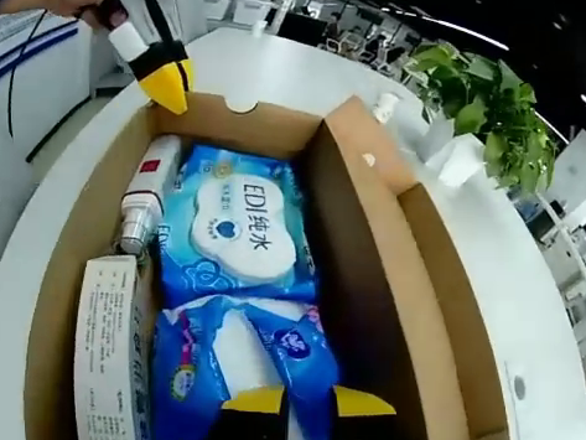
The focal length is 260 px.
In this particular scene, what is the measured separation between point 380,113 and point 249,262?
21.45 inches

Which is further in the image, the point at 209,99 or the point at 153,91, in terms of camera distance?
the point at 209,99

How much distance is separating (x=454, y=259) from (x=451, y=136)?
0.33m

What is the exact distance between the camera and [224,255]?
6.36 inches

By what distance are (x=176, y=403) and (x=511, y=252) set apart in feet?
2.16

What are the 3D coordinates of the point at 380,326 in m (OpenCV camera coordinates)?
(0.042, 0.050, 0.113)

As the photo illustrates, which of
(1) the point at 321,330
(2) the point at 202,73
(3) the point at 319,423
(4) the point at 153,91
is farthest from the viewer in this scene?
(2) the point at 202,73

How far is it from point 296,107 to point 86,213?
42.6 centimetres

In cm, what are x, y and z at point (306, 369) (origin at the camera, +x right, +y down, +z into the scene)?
(0.6, 6.9, 10.7)

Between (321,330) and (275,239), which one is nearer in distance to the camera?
(321,330)

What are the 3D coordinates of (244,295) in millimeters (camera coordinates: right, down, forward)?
(-28, 43, 146)

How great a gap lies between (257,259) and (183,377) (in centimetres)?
8.8

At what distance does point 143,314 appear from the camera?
0.12 metres

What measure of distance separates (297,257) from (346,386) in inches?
3.59

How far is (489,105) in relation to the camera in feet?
1.12

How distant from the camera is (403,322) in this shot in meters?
0.10

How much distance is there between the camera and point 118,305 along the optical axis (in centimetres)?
9.2

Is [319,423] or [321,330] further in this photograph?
[321,330]

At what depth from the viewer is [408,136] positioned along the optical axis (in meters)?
0.60

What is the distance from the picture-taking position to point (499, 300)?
304 mm

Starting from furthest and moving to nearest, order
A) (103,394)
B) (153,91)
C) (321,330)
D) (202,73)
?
(202,73)
(153,91)
(321,330)
(103,394)

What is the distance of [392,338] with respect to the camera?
105 mm

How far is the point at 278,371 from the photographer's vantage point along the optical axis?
0.10 meters
